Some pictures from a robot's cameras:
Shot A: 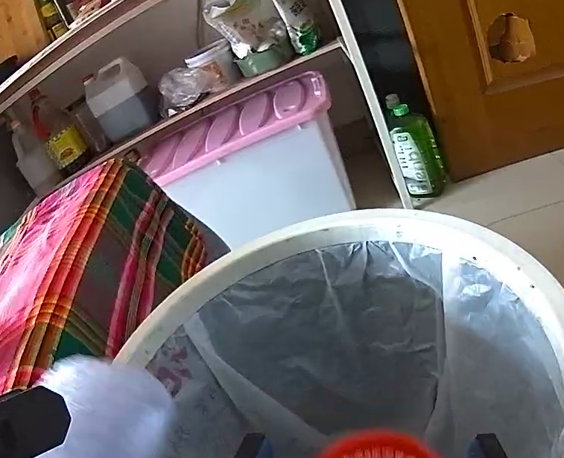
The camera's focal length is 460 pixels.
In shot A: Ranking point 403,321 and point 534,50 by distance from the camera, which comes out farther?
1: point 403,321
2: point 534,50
2: point 534,50
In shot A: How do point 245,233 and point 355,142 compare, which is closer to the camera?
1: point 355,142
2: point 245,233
2: point 245,233
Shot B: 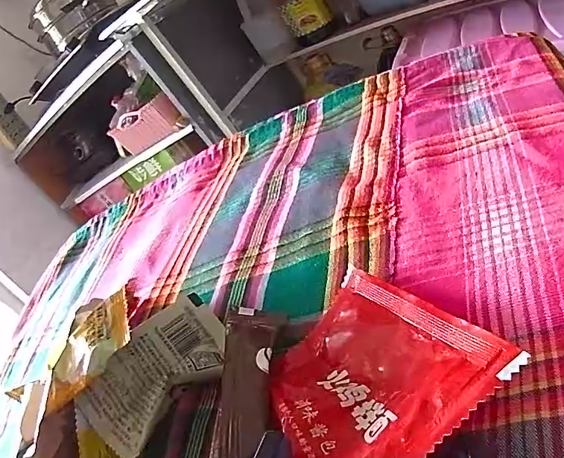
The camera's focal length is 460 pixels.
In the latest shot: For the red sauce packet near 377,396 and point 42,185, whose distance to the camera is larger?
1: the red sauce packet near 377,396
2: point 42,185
2: point 42,185
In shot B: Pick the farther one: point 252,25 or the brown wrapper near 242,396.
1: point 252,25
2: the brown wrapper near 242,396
1: point 252,25
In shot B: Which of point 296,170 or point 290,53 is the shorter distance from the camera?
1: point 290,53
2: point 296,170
2: point 296,170
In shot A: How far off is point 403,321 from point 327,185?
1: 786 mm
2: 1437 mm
1: 786 mm
